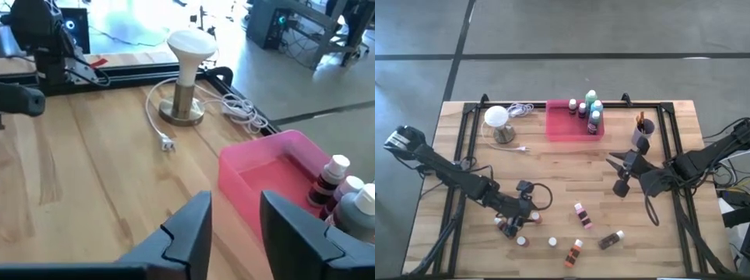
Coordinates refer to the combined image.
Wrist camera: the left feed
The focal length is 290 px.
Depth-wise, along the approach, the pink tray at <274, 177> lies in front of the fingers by 0.389 m.
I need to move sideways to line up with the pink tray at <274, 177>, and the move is 0.099 m to the right.
